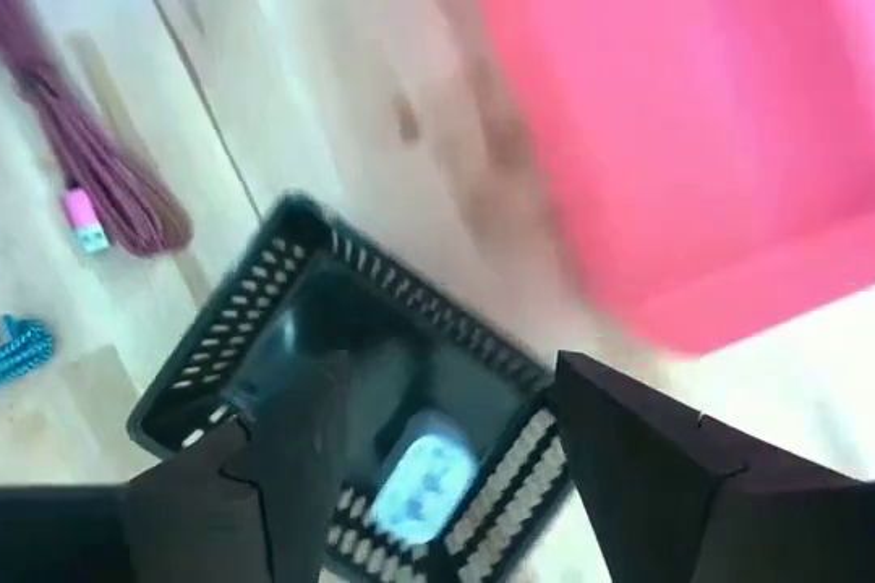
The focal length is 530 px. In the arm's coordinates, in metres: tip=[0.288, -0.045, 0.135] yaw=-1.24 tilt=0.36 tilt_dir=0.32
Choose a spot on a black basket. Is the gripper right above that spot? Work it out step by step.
Black basket: at (308, 243)
Spot straight below the gripper: (434, 329)
Offset right in the image ~ -0.056 m
Offset up in the image ~ 0.038 m
Image right, in the arm's axes = (cos(yaw), sin(yaw)) = (cos(-1.24), sin(-1.24)) = (0.325, -0.946)
Image up, in the arm's axes = (-sin(yaw), cos(yaw)) = (0.946, 0.325)
Move = offset right * image right + offset up * image up = -0.056 * (0.325, -0.946) + 0.038 * (0.946, 0.325) = (0.018, 0.065) m
Goal = tip + move = (0.288, -0.045) + (0.018, 0.065) = (0.306, 0.020) m
Length of the move = sqrt(0.018**2 + 0.065**2) = 0.067 m
Lined up (within 0.02 m)? 0.067 >= 0.02, so no
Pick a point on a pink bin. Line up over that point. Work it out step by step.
Pink bin: at (729, 115)
Spot straight below the gripper: (434, 329)
Offset right in the image ~ 0.145 m
Offset up in the image ~ 0.104 m
Image right, in the arm's axes = (cos(yaw), sin(yaw)) = (cos(-1.24), sin(-1.24)) = (0.325, -0.946)
Image up, in the arm's axes = (-sin(yaw), cos(yaw)) = (0.946, 0.325)
Move = offset right * image right + offset up * image up = 0.145 * (0.325, -0.946) + 0.104 * (0.946, 0.325) = (0.146, -0.103) m
Goal = tip + move = (0.288, -0.045) + (0.146, -0.103) = (0.434, -0.148) m
Length of the move = sqrt(0.146**2 + (-0.103)**2) = 0.179 m
Lined up before the move (within 0.02 m)? 0.179 >= 0.02, so no
